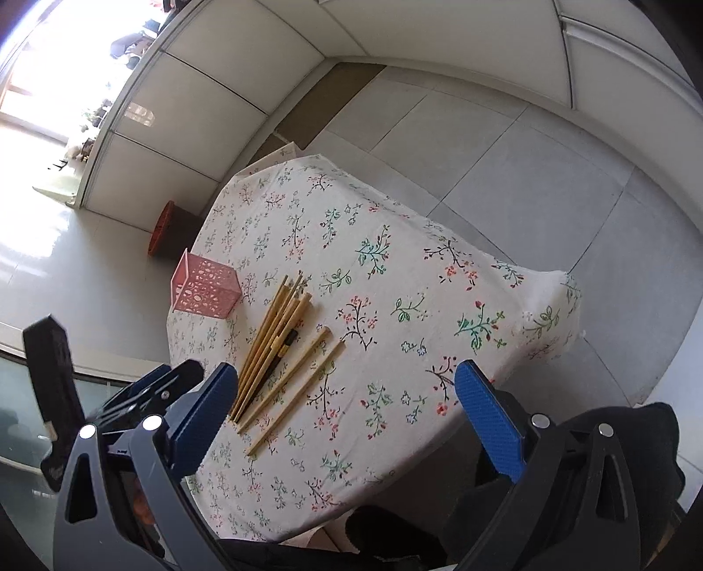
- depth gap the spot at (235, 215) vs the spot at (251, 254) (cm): 8.0
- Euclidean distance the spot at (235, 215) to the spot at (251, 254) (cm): 14.3
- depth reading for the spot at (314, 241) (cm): 34.1
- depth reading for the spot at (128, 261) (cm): 87.5
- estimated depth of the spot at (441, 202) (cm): 53.5
